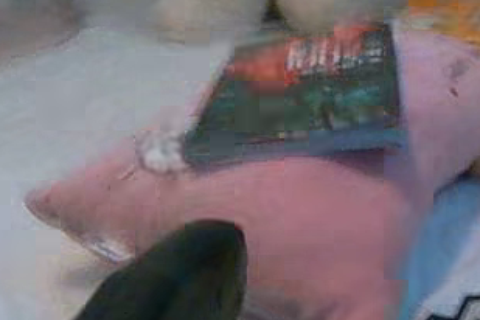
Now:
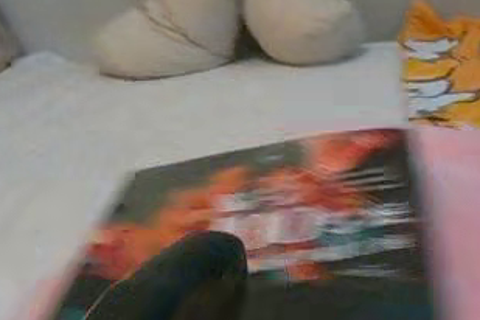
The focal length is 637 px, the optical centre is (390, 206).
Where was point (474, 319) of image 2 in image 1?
[413, 93]
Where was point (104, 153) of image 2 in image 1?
[173, 84]
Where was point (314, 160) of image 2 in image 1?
[336, 34]
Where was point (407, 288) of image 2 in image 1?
[380, 72]
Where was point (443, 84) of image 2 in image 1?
hidden
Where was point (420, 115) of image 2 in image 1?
hidden
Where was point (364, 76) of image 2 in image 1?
hidden
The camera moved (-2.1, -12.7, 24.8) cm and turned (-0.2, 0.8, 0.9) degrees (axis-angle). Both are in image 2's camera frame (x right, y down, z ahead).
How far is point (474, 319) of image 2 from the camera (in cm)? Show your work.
In image 1: (413, 93)
Lens distortion: small
Without the rotation = (413, 93) rotated by (0.2, -0.8, -0.9) degrees = (402, 90)
Parallax in y = 90 - 319 = -229 px
Pixels from centre = 90 - 206 = -116 px
Depth = (focal length × move down - pixels from centre × move ahead) / parallax = (637 × (-12.7) - (-116) × 24.8) / (-229) = (-8089.9 - (-2876.8)) / (-229) = -5213.1 / (-229) = 22.8 cm
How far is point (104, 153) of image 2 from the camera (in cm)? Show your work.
In image 1: (173, 84)
Lens distortion: small
Without the rotation = (173, 84) rotated by (0.2, -0.8, -0.9) degrees = (161, 85)
Parallax in y = 85 - 153 = -68 px
Pixels from centre = 85 - 206 = -121 px
Depth = (focal length × move down - pixels from centre × move ahead) / parallax = (637 × (-12.7) - (-121) × 24.8) / (-68) = (-8089.9 - (-3000.8)) / (-68) = -5089.1 / (-68) = 74.8 cm
